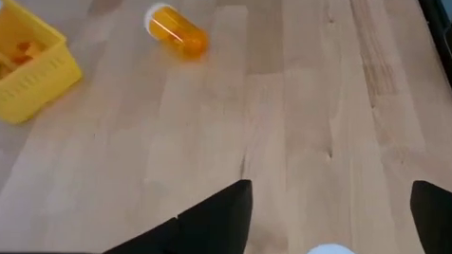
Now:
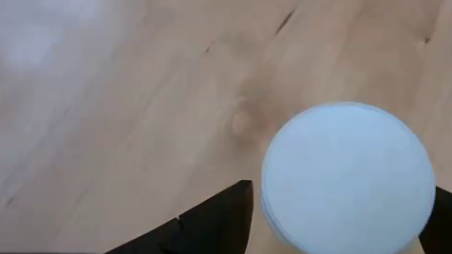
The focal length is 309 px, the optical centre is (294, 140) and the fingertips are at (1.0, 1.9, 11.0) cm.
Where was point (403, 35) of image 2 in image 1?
[316, 156]
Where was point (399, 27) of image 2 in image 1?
[312, 150]
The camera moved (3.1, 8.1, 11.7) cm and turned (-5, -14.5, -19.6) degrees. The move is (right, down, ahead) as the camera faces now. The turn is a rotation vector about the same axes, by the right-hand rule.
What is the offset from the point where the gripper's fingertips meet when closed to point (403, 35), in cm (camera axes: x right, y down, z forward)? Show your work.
Match in image 1: (316, 156)
Lens distortion: small
With the camera's turn undone = (316, 156) rotated by (5, 14.5, 19.6) degrees = (394, 150)
Parallax in y = 150 - 35 = 115 px
Pixels from centre = 150 - 140 = 10 px
Depth = (focal length * move down - pixels from centre * move ahead) / parallax = (309 * 8.1 - 10 * 11.7) / 115 = (2502.9 - 117) / 115 = 2385.9 / 115 = 20.7 cm
Right of the camera = (x - centre x) * depth / focal length = (403 - 294) * 20.7 / 309 = 7.3 cm
Down from the camera = (y - centre y) * depth / focal length = (35 - 140) * 20.7 / 309 = -7.0 cm
Offset = (right, down, depth) - fingertips = (7.3, -7.0, 20.7) - (1.0, 1.9, 11.0) = (6.3, -8.9, 9.7) cm
If I closed now, would that point be between the fingertips? no
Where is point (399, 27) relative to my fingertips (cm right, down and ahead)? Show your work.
Match in image 1: (312, 150)
Lens distortion: small
With the camera's turn undone = (312, 150) rotated by (5, 14.5, 19.6) degrees = (392, 143)
Parallax in y = 143 - 27 = 116 px
Pixels from centre = 143 - 140 = 3 px
Depth = (focal length * move down - pixels from centre * move ahead) / parallax = (309 * 8.1 - 3 * 11.7) / 116 = (2502.9 - 35.1) / 116 = 2467.8 / 116 = 21.3 cm
Right of the camera ≈ 7.3 cm
Down from the camera ≈ -7.9 cm
Offset = (right, down, depth) - fingertips = (7.3, -7.9, 21.3) - (1.0, 1.9, 11.0) = (6.3, -9.8, 10.3) cm
If I closed now, would that point be between the fingertips? no
